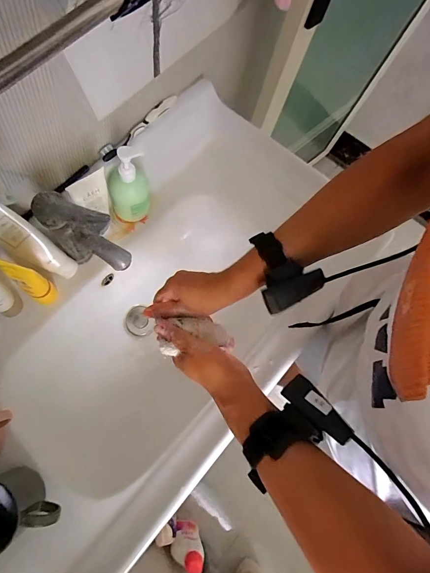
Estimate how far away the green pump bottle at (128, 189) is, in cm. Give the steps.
Opposite edges: (120, 146), (136, 223)
Real size ≈ 13.0 cm
Size in the image = √((136 - 120)² + (223 - 146)²) = 79 px
Focal length ≈ 320 px
Distance = focal length × real size / size in the image = 320 × 13.0 / 79 = 52.7 cm
